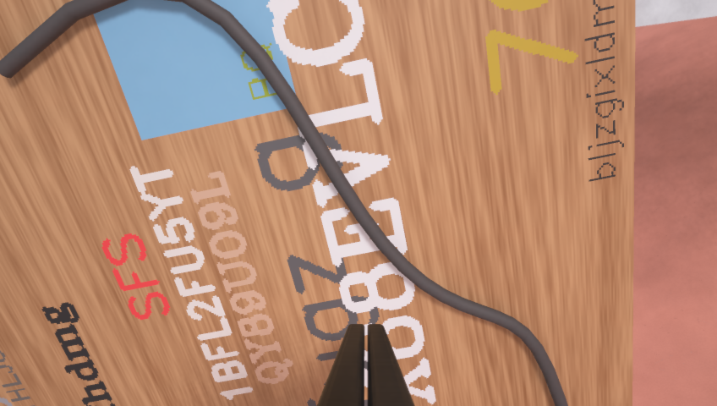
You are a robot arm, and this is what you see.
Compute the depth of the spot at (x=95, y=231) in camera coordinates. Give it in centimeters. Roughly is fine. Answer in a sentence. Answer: From where the picture was taken, the spot at (x=95, y=231) is about 14 centimeters away.
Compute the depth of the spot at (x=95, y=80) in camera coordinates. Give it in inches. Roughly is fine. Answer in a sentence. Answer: The spot at (x=95, y=80) sits 5 inches from the camera.
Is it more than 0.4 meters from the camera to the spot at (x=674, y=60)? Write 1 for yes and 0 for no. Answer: 1
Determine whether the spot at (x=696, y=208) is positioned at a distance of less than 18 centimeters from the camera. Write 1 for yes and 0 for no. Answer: 0
